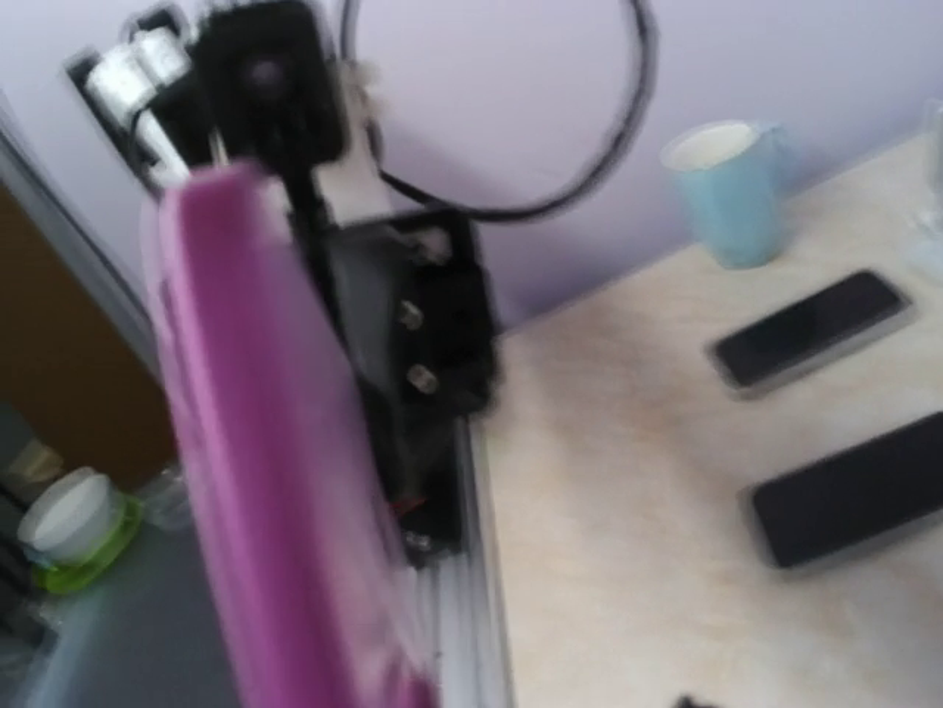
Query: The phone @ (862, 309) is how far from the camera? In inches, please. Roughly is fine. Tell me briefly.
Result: The camera sees the phone @ (862, 309) at a depth of 20in.
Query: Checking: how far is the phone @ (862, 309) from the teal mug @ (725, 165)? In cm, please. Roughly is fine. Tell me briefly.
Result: The teal mug @ (725, 165) lies at a distance from the phone @ (862, 309) of about 16cm.
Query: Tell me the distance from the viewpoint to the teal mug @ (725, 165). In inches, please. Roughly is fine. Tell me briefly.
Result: Along the camera's viewing axis, the teal mug @ (725, 165) is 23in out.
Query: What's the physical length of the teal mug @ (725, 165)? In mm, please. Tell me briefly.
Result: At full length, the teal mug @ (725, 165) measures close to 128mm.
